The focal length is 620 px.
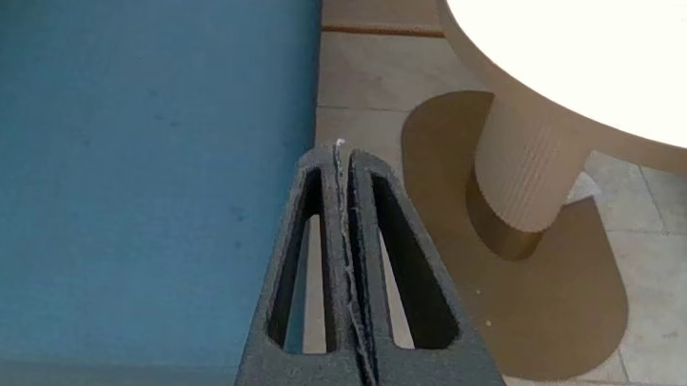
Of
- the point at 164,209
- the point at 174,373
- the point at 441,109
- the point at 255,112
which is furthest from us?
the point at 441,109

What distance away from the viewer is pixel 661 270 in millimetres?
1164

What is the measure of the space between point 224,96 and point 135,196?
0.632 feet

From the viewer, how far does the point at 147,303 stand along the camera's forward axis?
58.5cm

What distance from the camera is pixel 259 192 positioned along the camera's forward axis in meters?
0.687

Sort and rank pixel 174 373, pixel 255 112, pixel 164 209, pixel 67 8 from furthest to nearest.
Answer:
pixel 67 8
pixel 255 112
pixel 164 209
pixel 174 373

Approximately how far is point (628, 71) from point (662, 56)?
37 mm

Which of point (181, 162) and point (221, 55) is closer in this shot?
point (181, 162)

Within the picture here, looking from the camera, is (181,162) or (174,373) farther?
(181,162)

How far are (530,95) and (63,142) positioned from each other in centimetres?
56.5

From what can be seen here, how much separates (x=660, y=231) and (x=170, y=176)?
0.956 metres

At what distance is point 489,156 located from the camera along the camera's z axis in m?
1.085

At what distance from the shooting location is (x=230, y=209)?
0.668 meters

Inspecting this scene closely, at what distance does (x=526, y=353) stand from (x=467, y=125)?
53.5 cm

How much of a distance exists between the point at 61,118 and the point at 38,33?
0.671 feet

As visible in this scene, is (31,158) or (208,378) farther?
(31,158)

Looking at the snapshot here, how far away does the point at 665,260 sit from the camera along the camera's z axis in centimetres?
118.0

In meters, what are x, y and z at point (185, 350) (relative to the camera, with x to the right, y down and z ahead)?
(-0.148, 0.146, 0.560)

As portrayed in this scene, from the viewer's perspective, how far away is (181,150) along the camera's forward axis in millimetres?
722

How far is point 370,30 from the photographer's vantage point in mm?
1626

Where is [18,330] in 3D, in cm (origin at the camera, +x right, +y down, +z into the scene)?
(-31.1, 13.2, 56.1)

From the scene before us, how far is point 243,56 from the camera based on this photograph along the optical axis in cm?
85.0

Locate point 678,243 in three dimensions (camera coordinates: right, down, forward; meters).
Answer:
(0.615, 0.094, 1.205)
